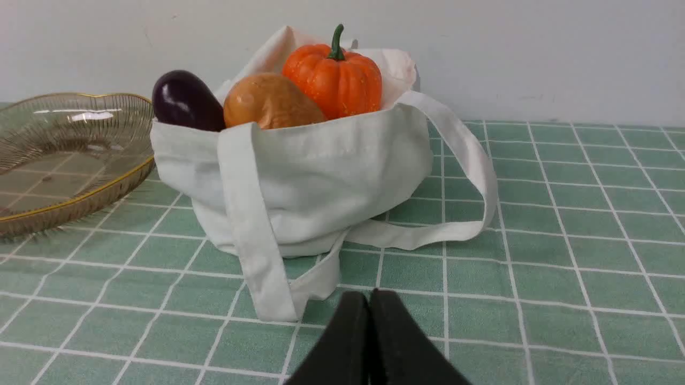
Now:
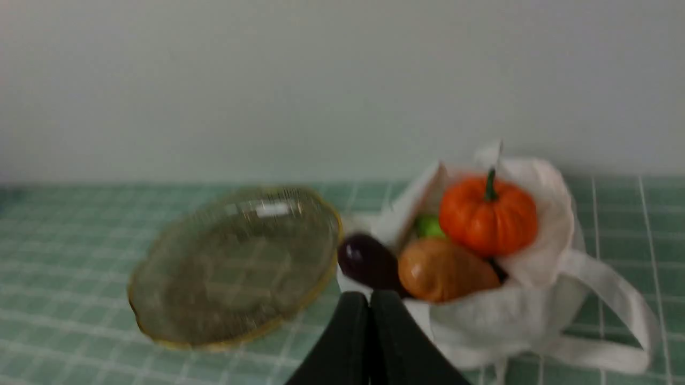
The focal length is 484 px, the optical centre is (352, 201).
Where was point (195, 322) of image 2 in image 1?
out of view
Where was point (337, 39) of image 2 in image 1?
out of view
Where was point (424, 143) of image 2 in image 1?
hidden
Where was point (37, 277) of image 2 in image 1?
out of view
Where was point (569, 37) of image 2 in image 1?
out of view
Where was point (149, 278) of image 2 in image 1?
out of view
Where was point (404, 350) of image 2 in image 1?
on the gripper
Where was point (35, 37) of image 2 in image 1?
out of view
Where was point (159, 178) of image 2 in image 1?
out of view
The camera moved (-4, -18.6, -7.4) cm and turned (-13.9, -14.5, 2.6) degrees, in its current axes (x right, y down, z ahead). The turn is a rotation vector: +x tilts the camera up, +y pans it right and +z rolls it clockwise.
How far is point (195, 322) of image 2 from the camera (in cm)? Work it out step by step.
In image 1: out of view, so can't triangulate
Depth by eye ≈ 46.4 cm
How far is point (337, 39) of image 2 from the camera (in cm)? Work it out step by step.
In image 1: out of view, so can't triangulate
Depth by eye ≈ 48.3 cm
